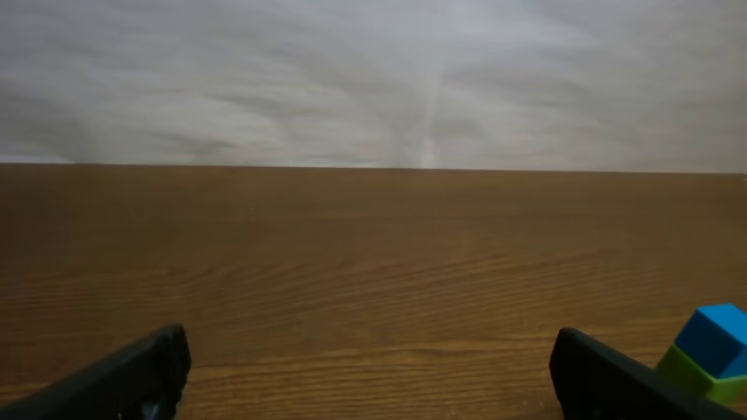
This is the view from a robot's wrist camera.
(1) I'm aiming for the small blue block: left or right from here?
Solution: Right
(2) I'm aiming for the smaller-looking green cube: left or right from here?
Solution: Right
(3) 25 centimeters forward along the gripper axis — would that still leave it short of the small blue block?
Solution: No
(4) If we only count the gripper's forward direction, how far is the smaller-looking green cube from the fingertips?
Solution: 10.3 centimeters
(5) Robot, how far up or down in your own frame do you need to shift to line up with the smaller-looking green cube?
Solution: 11.3 centimeters down
